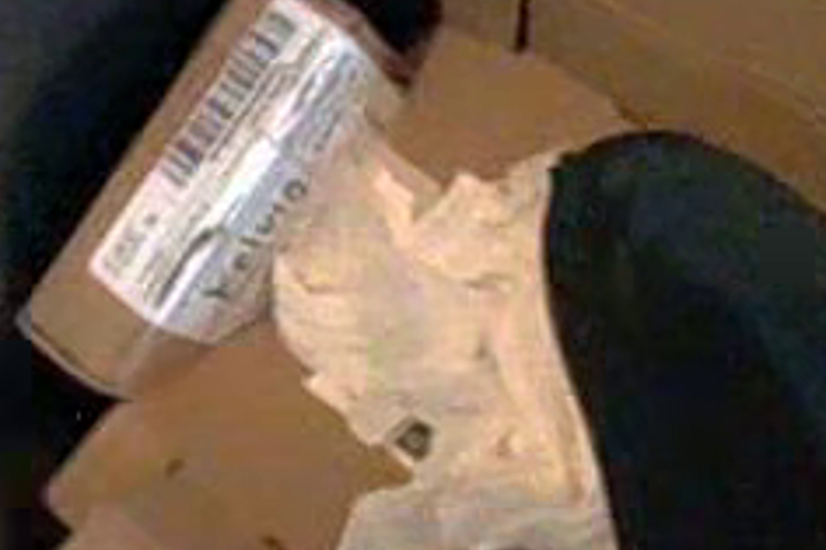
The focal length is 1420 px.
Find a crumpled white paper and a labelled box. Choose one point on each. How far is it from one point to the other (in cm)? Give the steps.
Crumpled white paper: at (435, 352), depth ≈ 37.8 cm
Labelled box: at (208, 173), depth ≈ 38.1 cm
Difference across the image ≈ 7.7 cm
Depth difference = 38.1 - 37.8 = 0.3 cm
Total distance = √(difference across the image² + depth difference²) = √(7.7² + 0.3²) = 7.7 cm
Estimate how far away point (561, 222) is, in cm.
9.9
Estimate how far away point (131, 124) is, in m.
0.40
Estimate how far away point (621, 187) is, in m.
0.09
